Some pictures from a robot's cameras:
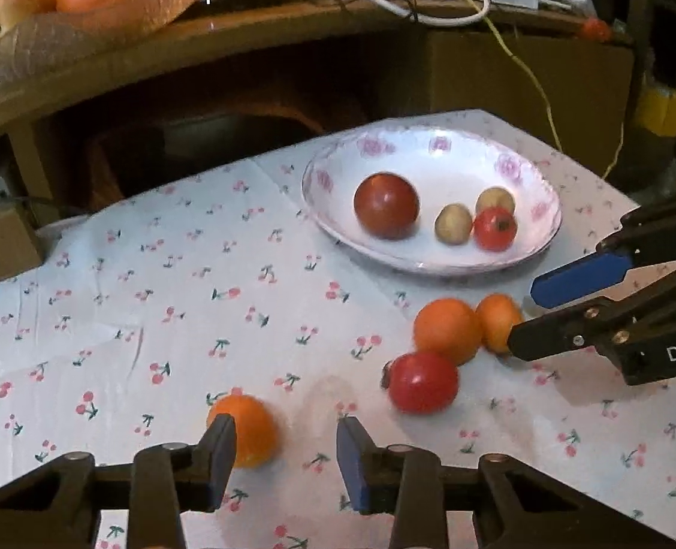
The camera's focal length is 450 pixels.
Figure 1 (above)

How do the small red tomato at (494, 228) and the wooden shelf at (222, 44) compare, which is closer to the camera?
The small red tomato.
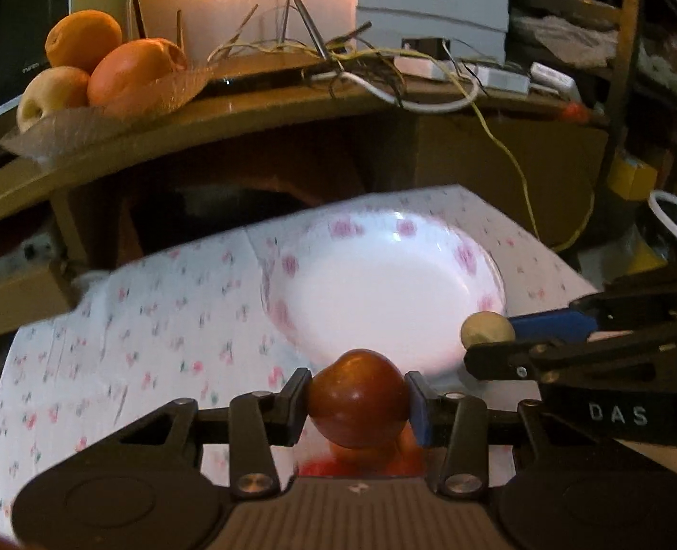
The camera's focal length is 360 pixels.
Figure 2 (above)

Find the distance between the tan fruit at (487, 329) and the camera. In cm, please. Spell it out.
Sixteen centimetres.
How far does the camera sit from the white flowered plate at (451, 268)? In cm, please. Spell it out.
Twenty-nine centimetres.
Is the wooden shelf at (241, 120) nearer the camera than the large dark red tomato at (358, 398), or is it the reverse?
The large dark red tomato.
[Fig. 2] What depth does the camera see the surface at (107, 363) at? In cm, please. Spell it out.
Twenty-four centimetres.
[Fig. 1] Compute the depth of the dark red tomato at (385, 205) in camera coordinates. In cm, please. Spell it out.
Twenty-eight centimetres.
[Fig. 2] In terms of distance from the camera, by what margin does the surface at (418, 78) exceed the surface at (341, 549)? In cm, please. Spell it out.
Forty-five centimetres.
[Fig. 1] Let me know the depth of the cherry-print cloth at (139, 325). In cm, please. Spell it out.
Twenty-five centimetres.
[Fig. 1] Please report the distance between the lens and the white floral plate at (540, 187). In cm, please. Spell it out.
Thirty centimetres.
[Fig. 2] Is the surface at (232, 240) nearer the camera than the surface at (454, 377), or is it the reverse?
The surface at (454, 377).
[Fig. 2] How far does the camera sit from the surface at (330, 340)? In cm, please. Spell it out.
Twenty-five centimetres.
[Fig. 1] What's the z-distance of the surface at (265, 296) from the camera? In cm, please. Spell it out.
Twenty-seven centimetres.
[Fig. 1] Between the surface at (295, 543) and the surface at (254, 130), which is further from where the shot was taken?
The surface at (254, 130).
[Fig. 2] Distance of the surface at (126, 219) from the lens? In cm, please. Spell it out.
Thirty-five centimetres.
